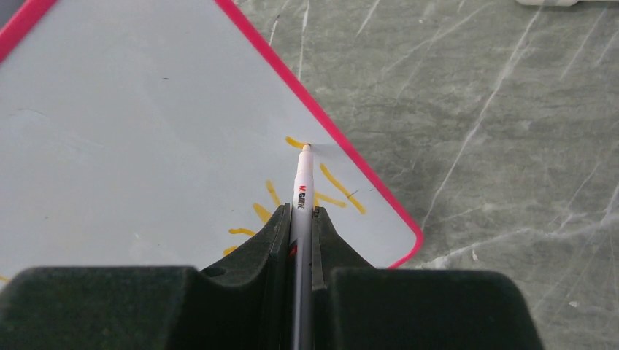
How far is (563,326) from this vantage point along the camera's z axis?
0.815 ft

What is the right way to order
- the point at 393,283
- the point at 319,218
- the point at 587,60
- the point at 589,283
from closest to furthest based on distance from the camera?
the point at 393,283
the point at 319,218
the point at 589,283
the point at 587,60

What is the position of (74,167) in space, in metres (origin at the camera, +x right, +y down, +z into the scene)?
(-0.131, -0.003, 0.170)

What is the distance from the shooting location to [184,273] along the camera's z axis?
34mm

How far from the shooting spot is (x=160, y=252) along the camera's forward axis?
21.3 centimetres

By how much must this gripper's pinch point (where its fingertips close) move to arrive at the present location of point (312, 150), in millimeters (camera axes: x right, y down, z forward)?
(4, -32, 36)

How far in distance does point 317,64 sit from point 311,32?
0.04 metres

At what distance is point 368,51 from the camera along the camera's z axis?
1.090ft

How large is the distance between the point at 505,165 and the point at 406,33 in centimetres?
16.1

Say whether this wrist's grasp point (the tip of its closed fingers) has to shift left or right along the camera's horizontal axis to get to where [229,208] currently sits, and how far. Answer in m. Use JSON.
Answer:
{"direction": "left", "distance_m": 0.049}

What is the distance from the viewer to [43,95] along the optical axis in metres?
0.14

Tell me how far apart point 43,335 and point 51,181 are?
187 millimetres

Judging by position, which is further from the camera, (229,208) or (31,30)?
(229,208)

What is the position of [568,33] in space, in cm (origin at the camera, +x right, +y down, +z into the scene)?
(22.2, -12.2, 27.4)

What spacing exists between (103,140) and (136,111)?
25 millimetres

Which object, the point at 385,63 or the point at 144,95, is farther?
the point at 385,63

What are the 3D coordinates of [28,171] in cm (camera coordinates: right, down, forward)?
(-15.2, -0.1, 16.7)

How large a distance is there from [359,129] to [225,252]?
0.590 feet

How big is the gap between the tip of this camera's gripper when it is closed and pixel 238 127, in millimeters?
59

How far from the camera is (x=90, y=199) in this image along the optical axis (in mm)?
184

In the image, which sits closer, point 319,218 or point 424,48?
point 319,218

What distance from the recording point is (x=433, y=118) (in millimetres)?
302

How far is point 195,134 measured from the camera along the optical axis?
0.17 metres

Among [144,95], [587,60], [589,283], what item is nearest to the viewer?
[144,95]

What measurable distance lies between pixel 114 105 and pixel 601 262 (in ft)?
1.15

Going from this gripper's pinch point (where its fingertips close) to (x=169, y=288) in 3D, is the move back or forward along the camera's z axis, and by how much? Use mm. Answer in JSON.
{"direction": "back", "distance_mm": 116}

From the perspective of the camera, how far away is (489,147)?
0.928 ft
